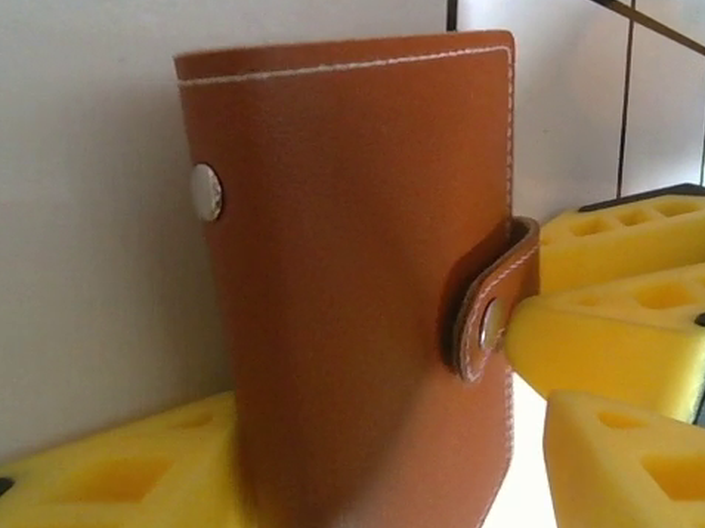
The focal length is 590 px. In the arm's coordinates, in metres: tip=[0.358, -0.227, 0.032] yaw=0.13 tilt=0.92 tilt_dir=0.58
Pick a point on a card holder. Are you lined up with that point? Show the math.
Card holder: pixel (351, 259)
Spot straight below the gripper: (407, 416)
Gap right in the image ≈ -0.014 m
Gap up in the image ≈ 0.028 m
Image right, in the arm's axes = (cos(yaw), sin(yaw)) = (cos(0.13), sin(0.13)) = (0.992, 0.130)
Image up, in the arm's axes = (-sin(yaw), cos(yaw)) = (-0.130, 0.992)
Move = gap right * image right + gap up * image up = -0.014 * (0.992, 0.130) + 0.028 * (-0.130, 0.992) = (-0.018, 0.026) m
Goal = tip + move = (0.358, -0.227) + (-0.018, 0.026) = (0.340, -0.201) m
Length of the move = sqrt((-0.018)^2 + 0.026^2) = 0.032 m
Lined up (within 0.02 m)? 0.032 >= 0.02, so no
